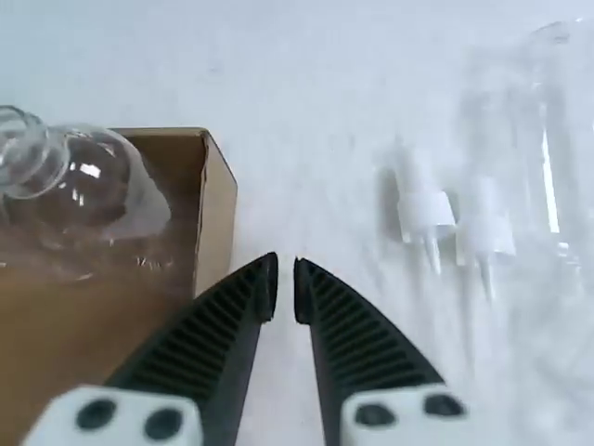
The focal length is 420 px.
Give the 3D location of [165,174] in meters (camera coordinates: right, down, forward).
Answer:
(-0.057, -0.020, 0.191)

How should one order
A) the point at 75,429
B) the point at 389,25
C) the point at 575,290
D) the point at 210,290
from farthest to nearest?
1. the point at 389,25
2. the point at 575,290
3. the point at 210,290
4. the point at 75,429

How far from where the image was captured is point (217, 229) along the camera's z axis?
175 mm

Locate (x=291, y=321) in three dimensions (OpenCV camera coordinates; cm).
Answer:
(0.0, 4.6, 19.0)

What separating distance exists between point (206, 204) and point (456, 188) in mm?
118

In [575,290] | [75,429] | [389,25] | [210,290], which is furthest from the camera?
[389,25]

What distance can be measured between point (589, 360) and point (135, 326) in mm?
194

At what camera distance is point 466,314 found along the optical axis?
0.181 m

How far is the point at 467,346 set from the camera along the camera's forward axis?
0.177 meters

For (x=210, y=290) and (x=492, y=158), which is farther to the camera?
(x=492, y=158)

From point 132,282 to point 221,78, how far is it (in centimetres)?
12.3

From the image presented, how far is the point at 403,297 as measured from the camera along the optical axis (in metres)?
0.187

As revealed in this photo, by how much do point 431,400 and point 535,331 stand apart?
123 mm

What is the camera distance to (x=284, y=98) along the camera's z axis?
233 millimetres

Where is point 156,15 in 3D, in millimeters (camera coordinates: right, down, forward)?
(-85, -128, 268)

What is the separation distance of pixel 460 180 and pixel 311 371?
112 mm

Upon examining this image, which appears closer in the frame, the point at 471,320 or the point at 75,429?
the point at 75,429

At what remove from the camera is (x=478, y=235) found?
0.585 feet

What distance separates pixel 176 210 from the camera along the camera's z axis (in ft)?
0.691

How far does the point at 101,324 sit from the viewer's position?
0.199 metres

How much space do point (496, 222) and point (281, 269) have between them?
0.096 m

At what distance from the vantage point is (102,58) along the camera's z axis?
0.861ft
